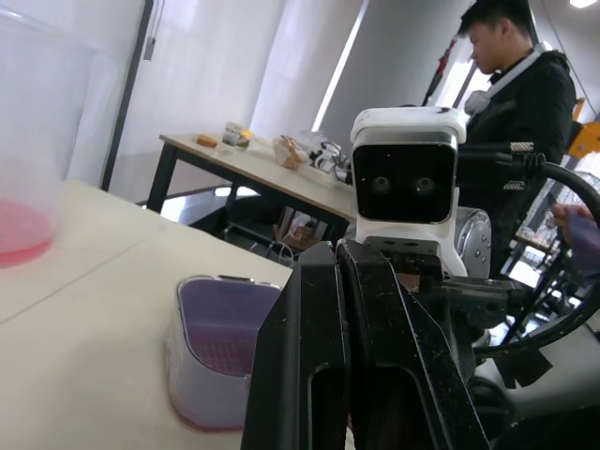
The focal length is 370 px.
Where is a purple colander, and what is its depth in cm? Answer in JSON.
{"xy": [220, 352], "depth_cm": 38.0}
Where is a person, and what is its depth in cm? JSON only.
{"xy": [520, 84], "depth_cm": 97.1}
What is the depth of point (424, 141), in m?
0.146
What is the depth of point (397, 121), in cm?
15.0
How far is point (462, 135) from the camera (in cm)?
14.8
